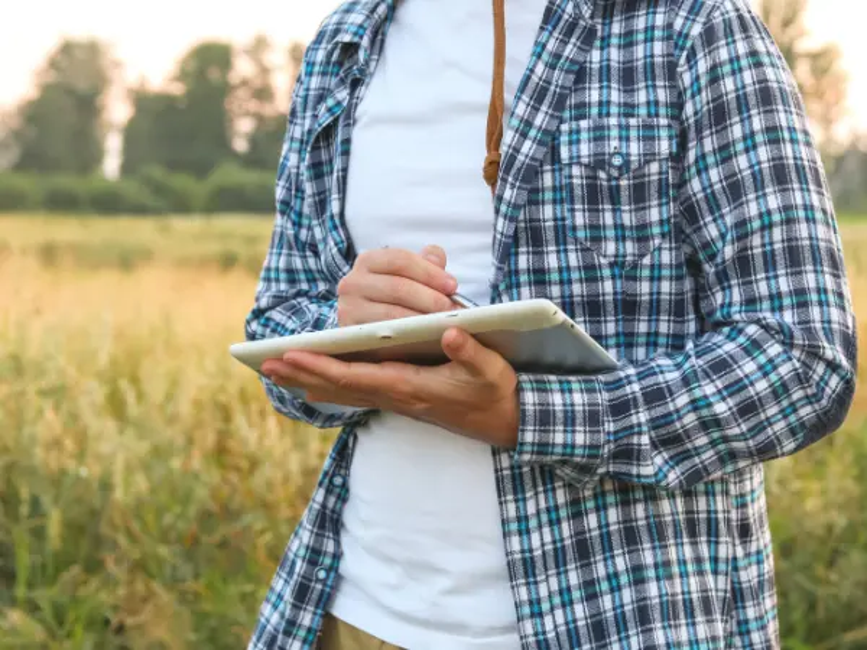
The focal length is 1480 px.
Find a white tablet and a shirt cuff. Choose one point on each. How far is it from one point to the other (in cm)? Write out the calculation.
White tablet: at (424, 337), depth ≈ 96.2 cm
Shirt cuff: at (562, 425), depth ≈ 105.2 cm
Gap in the image plane ≈ 11.7 cm
Depth gap = 105.2 − 96.2 = 9.0 cm
Distance = √(gap in the image plane² + depth gap²) = √(11.7² + 9.0²) = 14.8 cm
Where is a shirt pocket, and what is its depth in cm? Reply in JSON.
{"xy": [619, 185], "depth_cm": 111.0}
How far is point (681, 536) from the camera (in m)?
1.109
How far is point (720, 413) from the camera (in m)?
1.047
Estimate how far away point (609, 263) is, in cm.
111.1
